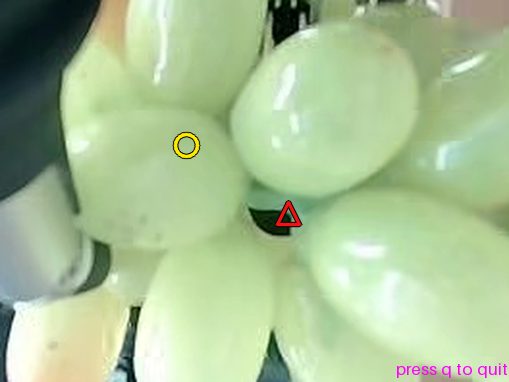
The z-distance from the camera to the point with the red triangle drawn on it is 104 mm.
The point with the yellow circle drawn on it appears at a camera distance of 93 mm.
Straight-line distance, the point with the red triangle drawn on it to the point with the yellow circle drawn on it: 22 mm.
